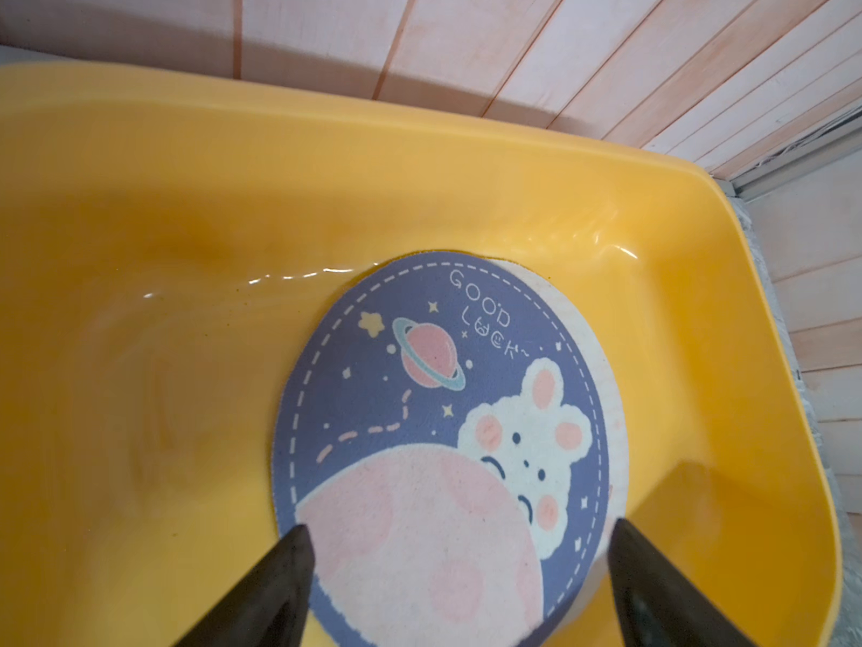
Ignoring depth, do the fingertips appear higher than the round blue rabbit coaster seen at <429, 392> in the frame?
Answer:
no
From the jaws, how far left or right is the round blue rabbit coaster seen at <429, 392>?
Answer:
0.015 m to the left
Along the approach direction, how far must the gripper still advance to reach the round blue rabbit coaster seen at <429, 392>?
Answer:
0.070 m
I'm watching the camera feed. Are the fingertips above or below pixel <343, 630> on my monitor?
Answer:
above
